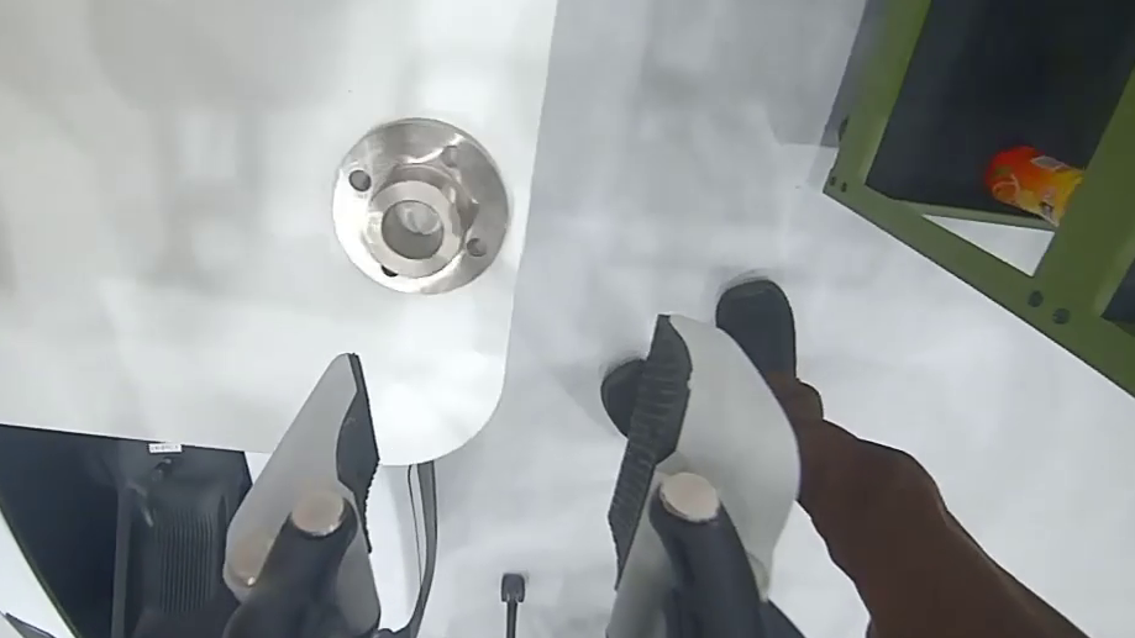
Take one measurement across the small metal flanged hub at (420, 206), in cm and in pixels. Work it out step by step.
Physical size ≈ 5.6 cm
Endpoints: (334, 206), (508, 206)
Size in pixels = 508 − 334 = 174 px
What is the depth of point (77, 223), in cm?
20.2
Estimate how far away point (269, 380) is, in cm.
23.6
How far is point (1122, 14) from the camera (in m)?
0.564
